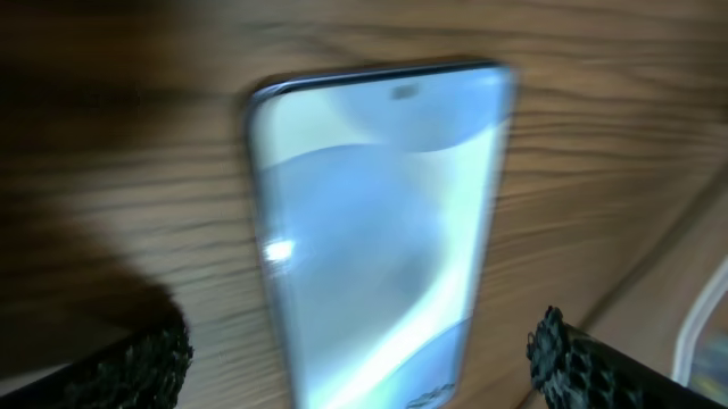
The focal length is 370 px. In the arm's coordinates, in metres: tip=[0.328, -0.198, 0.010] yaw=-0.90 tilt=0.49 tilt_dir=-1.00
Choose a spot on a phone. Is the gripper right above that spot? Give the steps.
Phone: at (378, 141)
Going straight down, the gripper lands at: (328, 285)
Error right in the image ~ 0.016 m
Error up in the image ~ 0.043 m
Image right, in the arm's axes = (cos(yaw), sin(yaw)) = (cos(-0.90), sin(-0.90)) = (0.622, -0.783)
Image up, in the arm's axes = (-sin(yaw), cos(yaw)) = (0.783, 0.622)
Move = error right * image right + error up * image up = 0.016 * (0.622, -0.783) + 0.043 * (0.783, 0.622) = (0.044, 0.014) m
New position = tip + move = (0.328, -0.198) + (0.044, 0.014) = (0.372, -0.184) m
Length of the move = sqrt(0.044**2 + 0.014**2) = 0.046 m
Lined up (within 0.02 m)? 0.046 >= 0.02, so no
